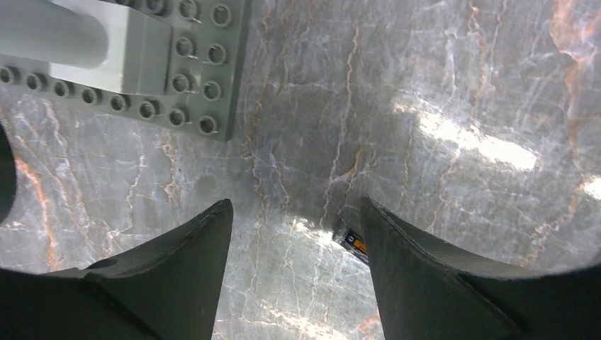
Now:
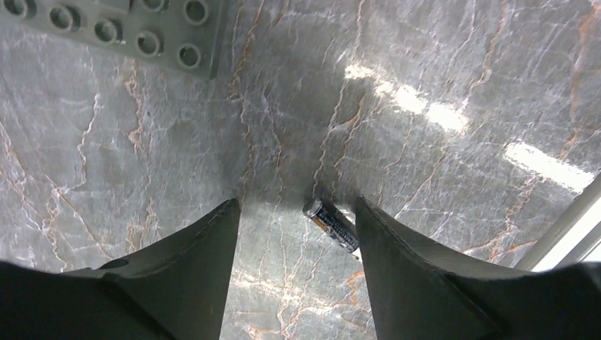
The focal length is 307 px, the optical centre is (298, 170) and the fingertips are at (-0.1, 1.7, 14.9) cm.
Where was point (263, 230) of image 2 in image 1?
[277, 272]
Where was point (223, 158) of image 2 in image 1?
[240, 206]
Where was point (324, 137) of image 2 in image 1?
[326, 188]
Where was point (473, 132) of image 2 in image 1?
[470, 180]
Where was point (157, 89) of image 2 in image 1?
[186, 150]
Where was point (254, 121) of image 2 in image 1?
[264, 174]
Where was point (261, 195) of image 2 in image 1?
[273, 239]
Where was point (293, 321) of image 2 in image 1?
out of view
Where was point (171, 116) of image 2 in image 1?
[197, 171]
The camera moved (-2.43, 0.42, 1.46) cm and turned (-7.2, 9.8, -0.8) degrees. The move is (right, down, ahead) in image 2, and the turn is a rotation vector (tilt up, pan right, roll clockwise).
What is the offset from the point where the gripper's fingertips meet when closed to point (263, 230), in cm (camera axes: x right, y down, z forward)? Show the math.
Match in image 1: (277, 272)
Lens distortion: small
Corrected for the turn = (277, 272) rotated by (7.2, -9.8, 0.8) degrees = (223, 232)
Parallax in x = 223 - 263 = -40 px
Pixels from centre = 223 - 298 = -75 px
Depth = (focal length × move right - pixels from centre × move ahead) / parallax = (307 × (-2.43) - (-75) × 1.46) / (-40) = (-746.01 - (-109.5)) / (-40) = -636.51 / (-40) = 15.9 cm
Right of the camera = (x - centre x) × depth / focal length = (263 - 298) × 15.9 / 307 = -1.8 cm
Down from the camera = (y - centre y) × depth / focal length = (230 - 170) × 15.9 / 307 = 3.1 cm
From the fingertips = (right, down, depth) - fingertips = (-1.8, 3.1, 15.9) - (-0.1, 1.7, 14.9) = (-1.7, 1.4, 1.0) cm
Is that point where the fingertips would close? maybe
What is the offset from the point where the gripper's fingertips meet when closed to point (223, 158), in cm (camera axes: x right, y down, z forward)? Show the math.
Match in image 1: (240, 206)
Lens distortion: small
Corrected for the turn = (240, 206) rotated by (7.2, -9.8, 0.8) degrees = (184, 167)
Parallax in x = 184 - 223 = -39 px
Pixels from centre = 184 - 298 = -114 px
Depth = (focal length × move right - pixels from centre × move ahead) / parallax = (307 × (-2.43) - (-114) × 1.46) / (-39) = (-746.01 - (-166.44)) / (-39) = -579.57 / (-39) = 14.9 cm
Right of the camera = (x - centre x) × depth / focal length = (223 - 298) × 14.9 / 307 = -3.6 cm
Down from the camera = (y - centre y) × depth / focal length = (158 - 170) × 14.9 / 307 = -0.6 cm
From the fingertips = (right, down, depth) - fingertips = (-3.6, -0.6, 14.9) - (-0.1, 1.7, 14.9) = (-3.5, -2.3, 0.0) cm
Is that point where the fingertips would close? no
